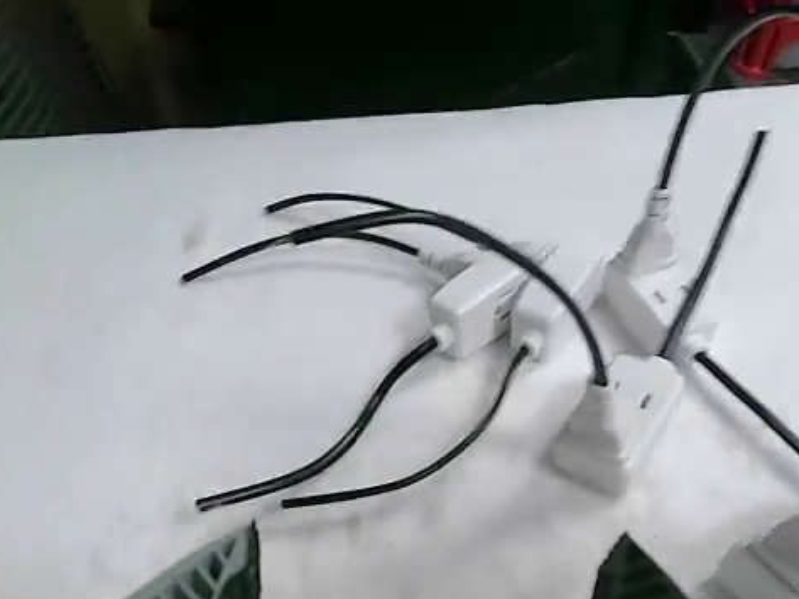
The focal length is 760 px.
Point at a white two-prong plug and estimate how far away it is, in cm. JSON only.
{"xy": [615, 424], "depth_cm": 25.9}
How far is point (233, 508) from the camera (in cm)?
29.7
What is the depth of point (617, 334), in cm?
32.8
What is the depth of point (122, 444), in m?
0.325
